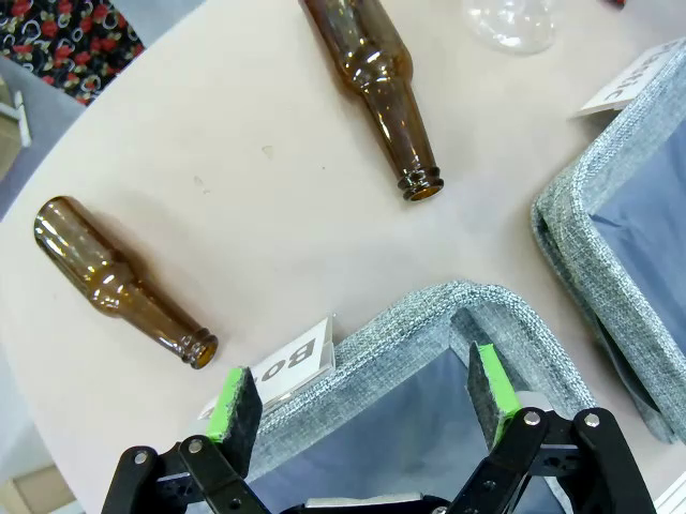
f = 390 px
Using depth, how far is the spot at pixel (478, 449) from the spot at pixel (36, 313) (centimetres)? around 40.7cm
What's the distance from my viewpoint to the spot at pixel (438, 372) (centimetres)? around 23.5cm
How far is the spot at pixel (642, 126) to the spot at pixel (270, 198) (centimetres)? around 24.7cm
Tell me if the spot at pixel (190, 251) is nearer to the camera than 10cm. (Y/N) N
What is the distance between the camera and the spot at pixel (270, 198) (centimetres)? around 26.9cm
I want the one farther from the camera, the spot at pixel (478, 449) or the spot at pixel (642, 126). the spot at pixel (478, 449)
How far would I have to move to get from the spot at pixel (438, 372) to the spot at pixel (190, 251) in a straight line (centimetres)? around 19.6cm
